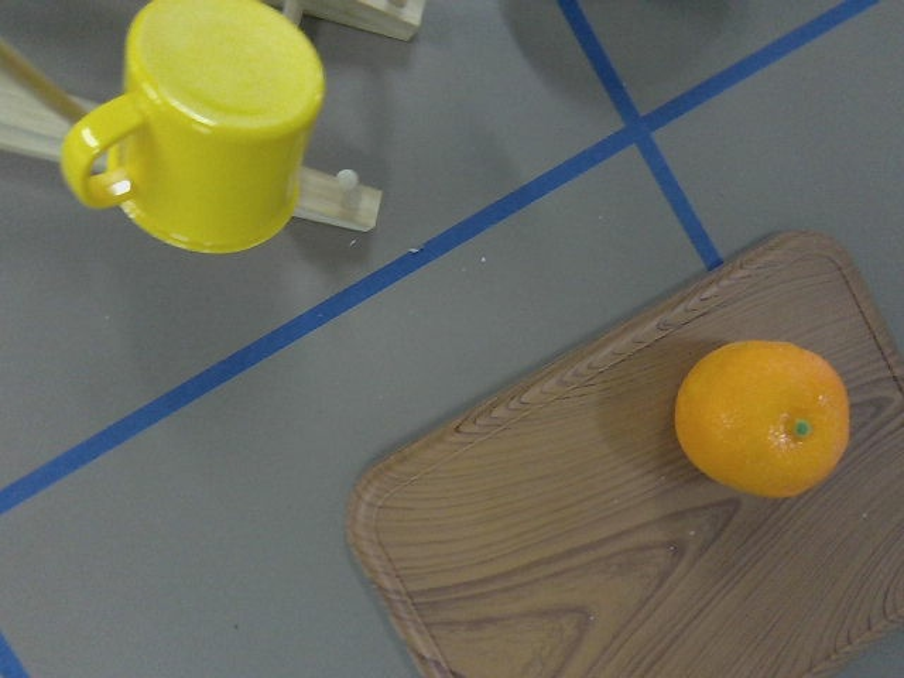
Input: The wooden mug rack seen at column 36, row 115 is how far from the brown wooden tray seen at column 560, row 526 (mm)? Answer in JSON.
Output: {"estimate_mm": 294}
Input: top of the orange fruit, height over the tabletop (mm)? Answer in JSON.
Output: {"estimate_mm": 70}
